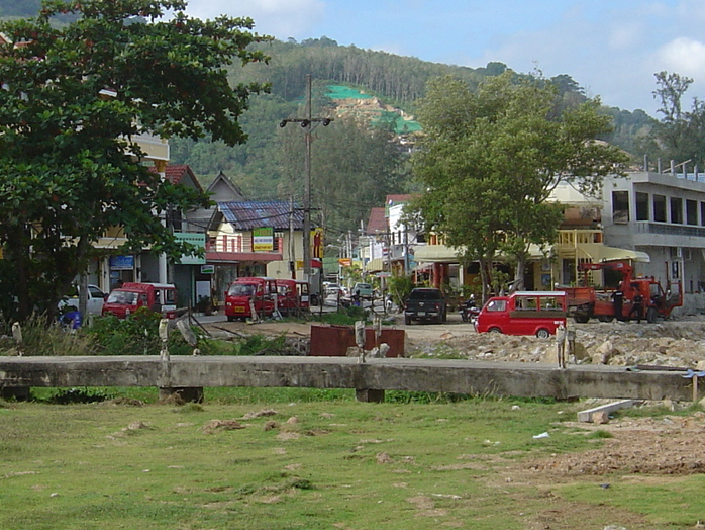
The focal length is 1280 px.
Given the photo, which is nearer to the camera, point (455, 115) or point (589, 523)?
point (589, 523)

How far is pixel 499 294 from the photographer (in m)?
57.9

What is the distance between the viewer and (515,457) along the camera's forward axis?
1283 centimetres

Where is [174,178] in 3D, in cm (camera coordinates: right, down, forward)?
(-913, -440, 6480)

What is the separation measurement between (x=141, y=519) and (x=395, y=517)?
189 cm

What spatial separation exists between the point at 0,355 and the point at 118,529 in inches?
509

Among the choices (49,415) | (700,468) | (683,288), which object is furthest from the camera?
(683,288)

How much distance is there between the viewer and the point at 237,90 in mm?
29640

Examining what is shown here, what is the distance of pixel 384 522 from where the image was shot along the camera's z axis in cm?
961

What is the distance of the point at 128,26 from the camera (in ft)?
92.9

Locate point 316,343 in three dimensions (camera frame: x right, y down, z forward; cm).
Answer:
(-62, 131, 2189)

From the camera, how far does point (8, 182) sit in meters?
25.7

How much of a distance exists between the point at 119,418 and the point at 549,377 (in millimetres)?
5698

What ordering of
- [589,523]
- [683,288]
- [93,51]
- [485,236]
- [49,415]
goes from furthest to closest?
[683,288]
[485,236]
[93,51]
[49,415]
[589,523]

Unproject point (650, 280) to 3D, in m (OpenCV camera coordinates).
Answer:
(13.70, 0.63, 61.03)

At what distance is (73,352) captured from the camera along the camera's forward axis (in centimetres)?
2319

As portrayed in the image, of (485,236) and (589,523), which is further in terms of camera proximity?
(485,236)

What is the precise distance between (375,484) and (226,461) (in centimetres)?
189

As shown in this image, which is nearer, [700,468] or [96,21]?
[700,468]

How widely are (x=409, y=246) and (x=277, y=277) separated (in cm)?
1949

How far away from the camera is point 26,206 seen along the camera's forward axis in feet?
85.7

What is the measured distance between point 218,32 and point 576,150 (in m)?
31.7

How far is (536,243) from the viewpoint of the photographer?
57.2 m
